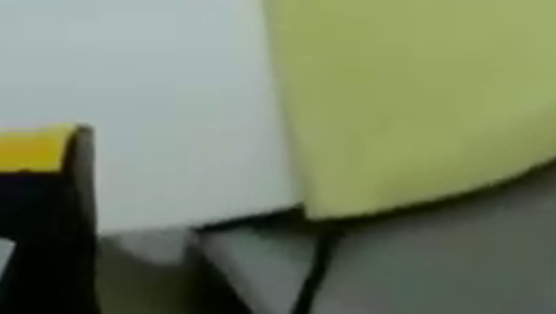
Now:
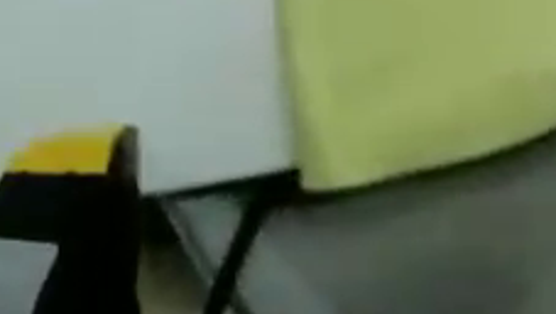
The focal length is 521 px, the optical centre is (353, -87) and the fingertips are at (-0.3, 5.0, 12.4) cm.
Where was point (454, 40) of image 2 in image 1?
[433, 100]
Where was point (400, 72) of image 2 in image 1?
[386, 128]
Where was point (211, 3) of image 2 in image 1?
[222, 86]
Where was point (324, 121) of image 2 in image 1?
[322, 168]
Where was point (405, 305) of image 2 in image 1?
out of view
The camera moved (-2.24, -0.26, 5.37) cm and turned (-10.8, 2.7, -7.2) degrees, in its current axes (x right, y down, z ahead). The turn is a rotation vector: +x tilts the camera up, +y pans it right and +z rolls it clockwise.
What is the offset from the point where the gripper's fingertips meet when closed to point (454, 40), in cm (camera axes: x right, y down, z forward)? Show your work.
In image 1: (433, 100)
Lens distortion: small
Corrected for the turn = (433, 100) rotated by (10.8, -2.7, 7.2) degrees = (388, 1)
Shift in x = 388 - 454 = -66 px
Pixels from centre = 388 - 353 = 35 px
Depth = (focal length * move right - pixels from centre * move ahead) / shift = (521 * (-2.24) - 35 * 5.37) / (-66) = (-1167.04 - 187.95) / (-66) = -1354.99 / (-66) = 20.5 cm
Right of the camera ~ 4.1 cm
Down from the camera ~ 5.2 cm
From the fingertips = (right, down, depth) - fingertips = (4.1, 5.2, 20.5) - (-0.3, 5.0, 12.4) = (4.4, 0.2, 8.1) cm
Is that point where the fingertips would close? no
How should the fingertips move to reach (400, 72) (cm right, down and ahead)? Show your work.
In image 1: (386, 128)
Lens distortion: noticeable, but triangulation still works here
Corrected for the turn = (386, 128) rotated by (10.8, -2.7, 7.2) degrees = (341, 21)
Shift in x = 341 - 400 = -59 px
Pixels from centre = 341 - 353 = -12 px
Depth = (focal length * move right - pixels from centre * move ahead) / shift = (521 * (-2.24) - (-12) * 5.37) / (-59) = (-1167.04 - (-64.44)) / (-59) = -1102.6 / (-59) = 18.7 cm
Right of the camera ~ 1.8 cm
Down from the camera ~ 5.9 cm
From the fingertips = (right, down, depth) - fingertips = (1.8, 5.9, 18.7) - (-0.3, 5.0, 12.4) = (2.1, 0.9, 6.3) cm
Is that point where the fingertips would close? no
